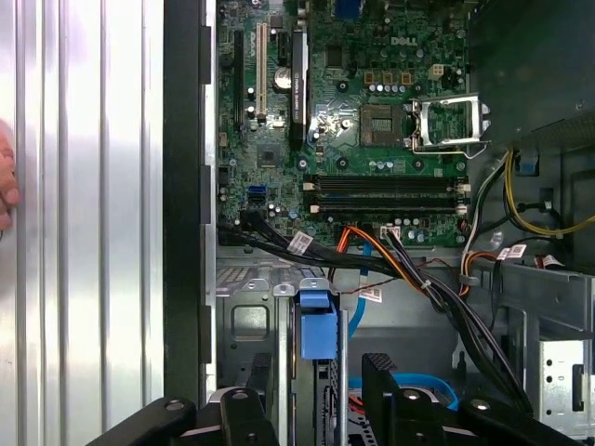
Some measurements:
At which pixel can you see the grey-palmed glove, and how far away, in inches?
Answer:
grey-palmed glove not found
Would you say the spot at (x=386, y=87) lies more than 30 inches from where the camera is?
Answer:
no
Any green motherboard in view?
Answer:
yes
